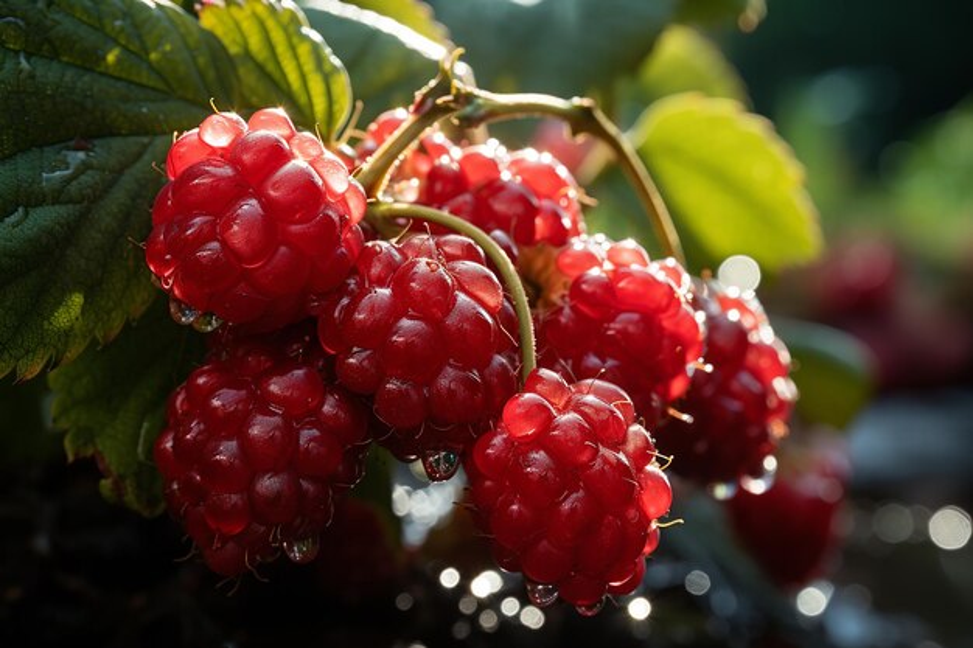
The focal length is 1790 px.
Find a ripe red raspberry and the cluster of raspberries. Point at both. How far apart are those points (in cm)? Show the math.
Ripe red raspberry: at (261, 451), depth: about 14.4 cm
Cluster of raspberries: at (439, 356), depth: about 14.5 cm
Difference in the image plane: about 1.6 cm
Depth difference = 14.5 - 14.4 = 0.1 cm
Total distance = sqrt(difference in the image plane^2 + depth difference^2) = sqrt(1.6^2 + 0.1^2) = 1.6 cm
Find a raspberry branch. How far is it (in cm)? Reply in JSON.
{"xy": [580, 125], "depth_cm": 18.1}
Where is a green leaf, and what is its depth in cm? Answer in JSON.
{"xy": [125, 403], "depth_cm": 17.1}
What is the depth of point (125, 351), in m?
0.169
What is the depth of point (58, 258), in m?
0.154
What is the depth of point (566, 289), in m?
0.163
